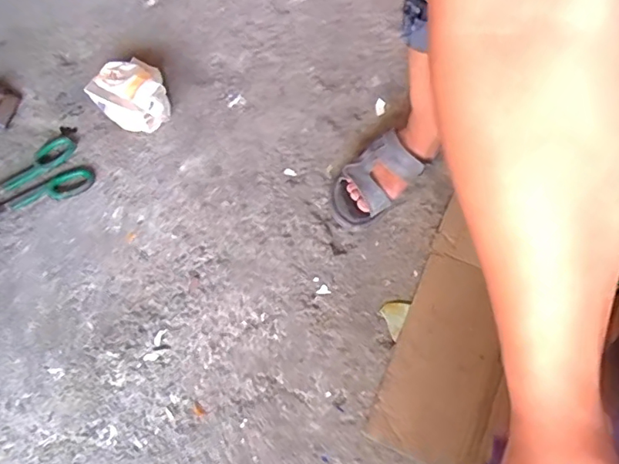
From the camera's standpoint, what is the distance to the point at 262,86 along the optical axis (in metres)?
1.032

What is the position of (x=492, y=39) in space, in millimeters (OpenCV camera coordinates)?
(82, -87, 249)

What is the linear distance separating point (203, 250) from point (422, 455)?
1.530 ft

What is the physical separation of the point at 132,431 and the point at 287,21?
828 millimetres

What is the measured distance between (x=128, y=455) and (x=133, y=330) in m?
0.187

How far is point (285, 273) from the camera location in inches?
34.96

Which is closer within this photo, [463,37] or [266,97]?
[463,37]

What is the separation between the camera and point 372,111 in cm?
102.8

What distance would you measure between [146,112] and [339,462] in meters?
0.655

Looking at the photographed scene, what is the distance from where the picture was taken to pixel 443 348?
0.859 meters

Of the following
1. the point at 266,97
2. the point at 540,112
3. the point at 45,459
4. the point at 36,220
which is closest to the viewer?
the point at 540,112

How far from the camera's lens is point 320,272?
2.937 ft

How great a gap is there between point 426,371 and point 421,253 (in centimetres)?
19.2

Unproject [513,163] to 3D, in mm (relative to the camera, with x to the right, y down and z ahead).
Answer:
(97, -33, 264)

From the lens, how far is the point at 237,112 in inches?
39.57

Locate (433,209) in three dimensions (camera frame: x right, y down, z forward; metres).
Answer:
(0.221, -0.041, 0.973)

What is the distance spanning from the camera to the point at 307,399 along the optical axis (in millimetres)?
821

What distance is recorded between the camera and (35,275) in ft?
2.868

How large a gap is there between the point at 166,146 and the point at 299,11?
1.378 feet

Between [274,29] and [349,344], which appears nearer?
[349,344]

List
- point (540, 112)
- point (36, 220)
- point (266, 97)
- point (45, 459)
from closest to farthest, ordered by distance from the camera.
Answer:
point (540, 112)
point (45, 459)
point (36, 220)
point (266, 97)

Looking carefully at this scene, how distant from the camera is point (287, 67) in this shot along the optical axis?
1050 millimetres

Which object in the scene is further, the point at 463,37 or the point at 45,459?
the point at 45,459
